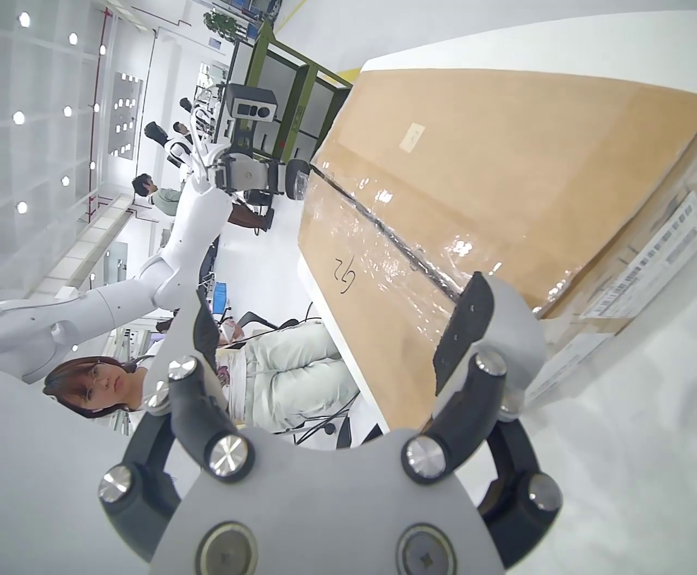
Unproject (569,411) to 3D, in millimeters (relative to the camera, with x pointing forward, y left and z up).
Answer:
(218, -213, -125)

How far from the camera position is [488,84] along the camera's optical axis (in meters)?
0.150

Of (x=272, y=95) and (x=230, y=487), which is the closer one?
(x=230, y=487)

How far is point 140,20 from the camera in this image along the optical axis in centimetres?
449.9

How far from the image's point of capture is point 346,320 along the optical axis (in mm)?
259

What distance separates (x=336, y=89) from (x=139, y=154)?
5753 mm

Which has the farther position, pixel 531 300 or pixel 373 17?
pixel 373 17

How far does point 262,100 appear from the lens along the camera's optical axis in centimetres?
35.9

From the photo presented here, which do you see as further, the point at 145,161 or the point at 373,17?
the point at 145,161

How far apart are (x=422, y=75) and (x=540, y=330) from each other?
0.735ft

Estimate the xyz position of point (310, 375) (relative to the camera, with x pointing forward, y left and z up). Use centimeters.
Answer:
(92.9, 10.4, -35.6)

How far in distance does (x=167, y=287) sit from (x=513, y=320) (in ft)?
1.976

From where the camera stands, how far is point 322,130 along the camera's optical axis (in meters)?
1.850

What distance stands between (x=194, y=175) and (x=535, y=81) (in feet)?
1.751

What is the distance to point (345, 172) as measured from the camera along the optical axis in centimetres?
28.1

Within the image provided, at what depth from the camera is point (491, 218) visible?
0.446ft

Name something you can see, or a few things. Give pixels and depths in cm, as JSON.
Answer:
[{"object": "box lid", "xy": [490, 162], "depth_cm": 14.1}]

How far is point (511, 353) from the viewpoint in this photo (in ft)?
0.242
